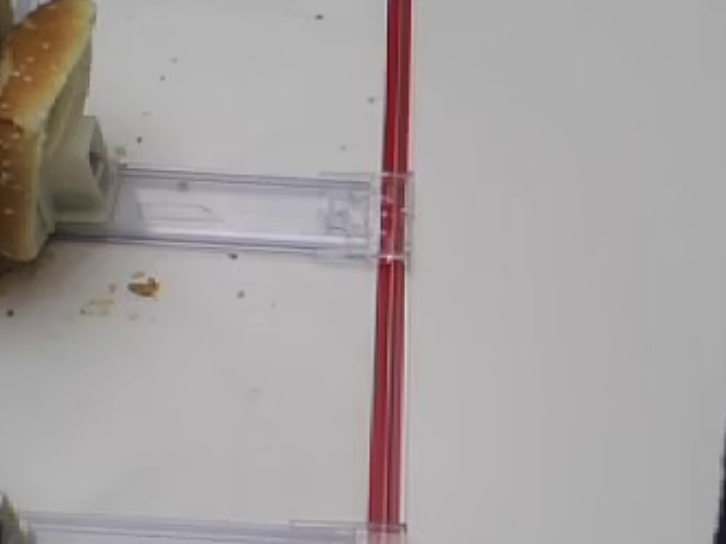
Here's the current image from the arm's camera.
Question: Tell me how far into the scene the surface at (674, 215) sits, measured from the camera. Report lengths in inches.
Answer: 16.3

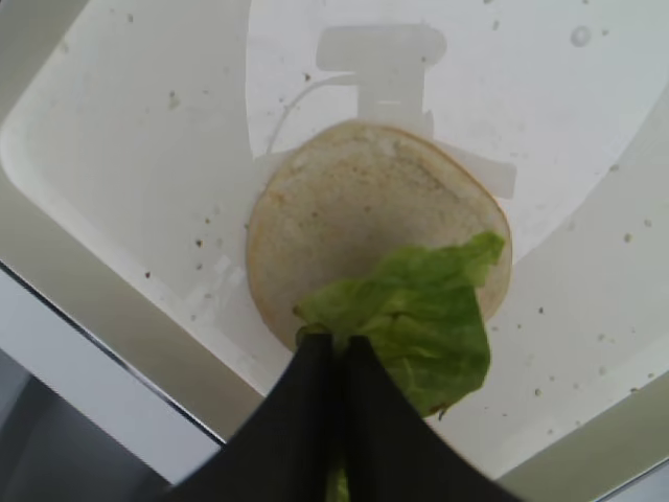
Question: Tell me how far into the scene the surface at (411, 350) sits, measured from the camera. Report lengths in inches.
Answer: 5.0

